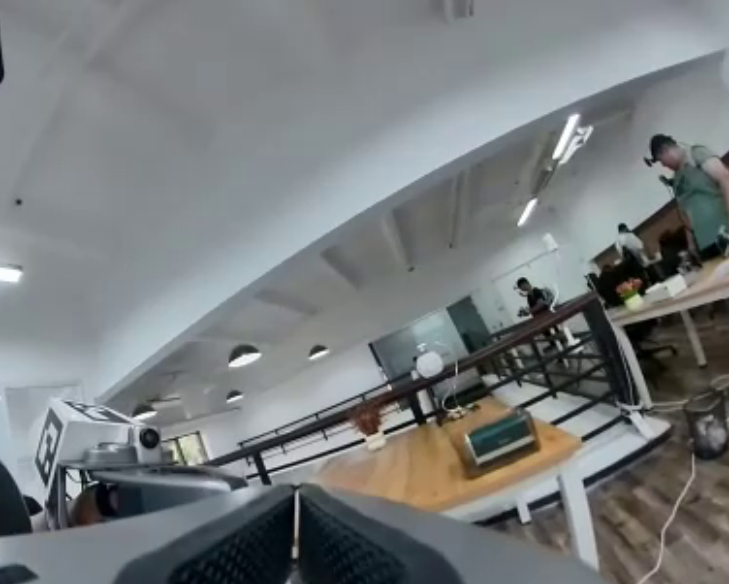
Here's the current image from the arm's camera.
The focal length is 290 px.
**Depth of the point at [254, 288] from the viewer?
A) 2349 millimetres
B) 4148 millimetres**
A

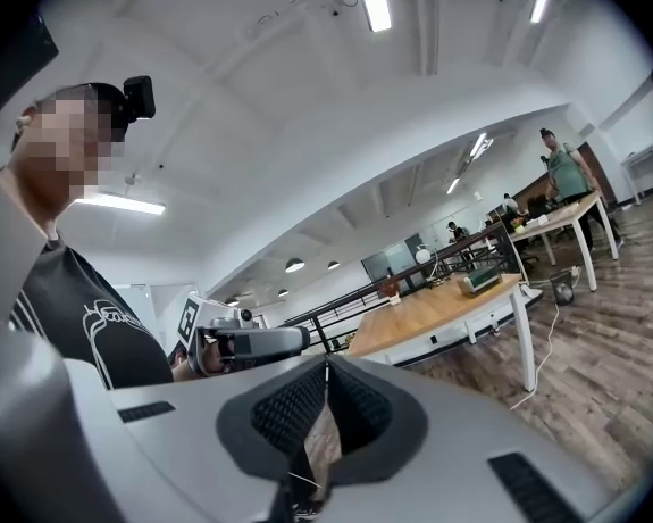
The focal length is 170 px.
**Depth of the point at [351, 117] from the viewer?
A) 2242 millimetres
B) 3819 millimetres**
A

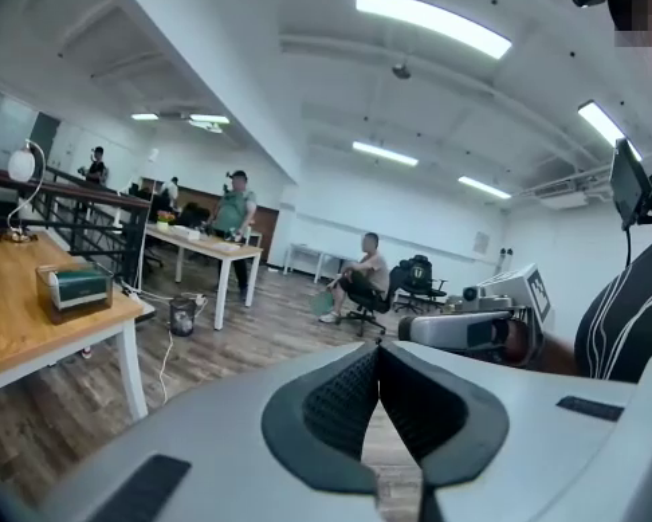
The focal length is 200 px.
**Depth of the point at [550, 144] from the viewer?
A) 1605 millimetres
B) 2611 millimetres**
A

